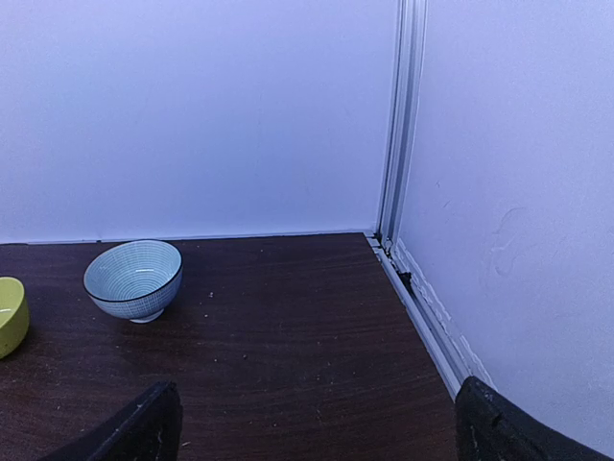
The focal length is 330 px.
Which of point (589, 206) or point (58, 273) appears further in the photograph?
point (58, 273)

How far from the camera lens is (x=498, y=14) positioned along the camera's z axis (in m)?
0.23

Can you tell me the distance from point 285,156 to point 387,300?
25.0cm

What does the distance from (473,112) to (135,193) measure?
1.565 feet

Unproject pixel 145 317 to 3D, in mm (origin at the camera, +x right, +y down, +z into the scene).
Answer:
(-177, 94, 306)

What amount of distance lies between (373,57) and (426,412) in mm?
442

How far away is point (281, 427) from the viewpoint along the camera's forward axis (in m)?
0.22

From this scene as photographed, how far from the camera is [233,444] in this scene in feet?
0.67

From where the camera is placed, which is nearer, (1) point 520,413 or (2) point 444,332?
(1) point 520,413

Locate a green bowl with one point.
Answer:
(8, 317)

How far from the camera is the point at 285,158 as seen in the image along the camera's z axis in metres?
0.47

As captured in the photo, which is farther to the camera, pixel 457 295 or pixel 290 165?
pixel 290 165

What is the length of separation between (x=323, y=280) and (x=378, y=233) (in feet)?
0.60

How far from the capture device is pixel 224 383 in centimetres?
25.6

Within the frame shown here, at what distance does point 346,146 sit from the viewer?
1.564ft

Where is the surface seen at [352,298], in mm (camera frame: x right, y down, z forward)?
(47, 80, 369)

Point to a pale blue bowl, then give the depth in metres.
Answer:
(132, 279), 0.337 metres

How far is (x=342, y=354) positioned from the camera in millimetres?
294

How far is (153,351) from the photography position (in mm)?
277
